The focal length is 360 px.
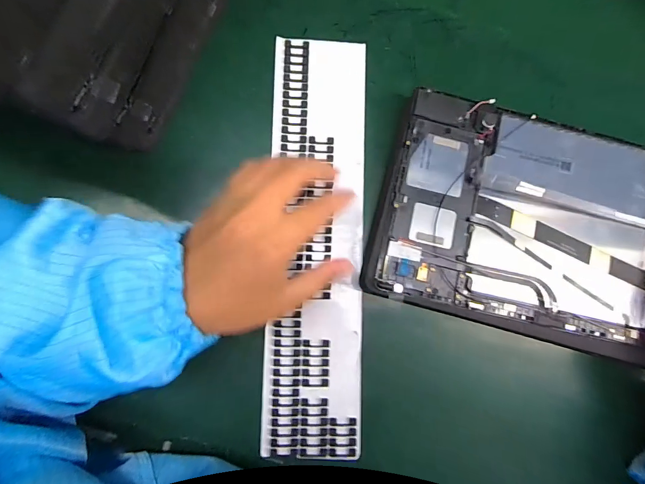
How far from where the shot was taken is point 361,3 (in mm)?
291

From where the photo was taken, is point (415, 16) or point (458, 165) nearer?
point (458, 165)

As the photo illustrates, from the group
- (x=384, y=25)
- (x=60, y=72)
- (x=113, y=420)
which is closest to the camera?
(x=60, y=72)

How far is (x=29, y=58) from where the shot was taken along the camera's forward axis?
144mm

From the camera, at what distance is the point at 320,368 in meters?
0.262

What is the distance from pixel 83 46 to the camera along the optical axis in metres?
0.169

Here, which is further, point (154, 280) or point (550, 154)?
point (550, 154)

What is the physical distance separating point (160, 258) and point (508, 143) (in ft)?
0.811

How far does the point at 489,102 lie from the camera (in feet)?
0.855

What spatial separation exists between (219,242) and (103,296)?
60mm

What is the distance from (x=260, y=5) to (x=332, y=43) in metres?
0.063

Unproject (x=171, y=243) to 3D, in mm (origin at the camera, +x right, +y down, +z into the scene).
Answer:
(-80, 1, 190)

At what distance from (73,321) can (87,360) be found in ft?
0.068

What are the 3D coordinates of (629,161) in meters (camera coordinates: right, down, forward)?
(0.233, -0.061, 0.271)

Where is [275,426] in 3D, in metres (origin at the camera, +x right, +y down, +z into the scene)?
(-0.034, 0.131, 0.255)

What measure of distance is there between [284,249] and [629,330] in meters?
0.257

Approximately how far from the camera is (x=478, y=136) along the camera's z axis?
260 millimetres

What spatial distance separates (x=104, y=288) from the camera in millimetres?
174

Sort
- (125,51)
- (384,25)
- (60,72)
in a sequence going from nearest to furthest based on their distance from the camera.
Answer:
(60,72), (125,51), (384,25)

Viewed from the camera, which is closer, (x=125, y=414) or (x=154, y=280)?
(x=154, y=280)

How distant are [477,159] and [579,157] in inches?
3.13

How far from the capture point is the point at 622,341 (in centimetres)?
25.6

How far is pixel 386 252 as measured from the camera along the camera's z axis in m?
0.248
